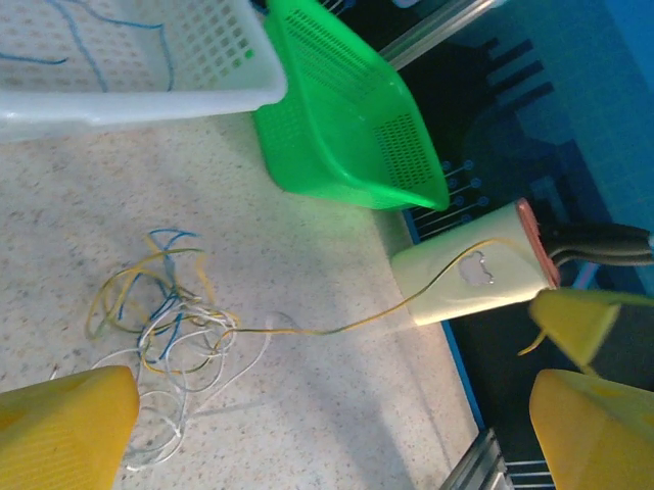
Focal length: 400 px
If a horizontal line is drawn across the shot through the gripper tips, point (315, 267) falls above it.
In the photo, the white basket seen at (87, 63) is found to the left of the gripper.
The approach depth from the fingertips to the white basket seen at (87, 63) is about 27.0 centimetres.
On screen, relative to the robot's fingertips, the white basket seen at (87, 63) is higher.
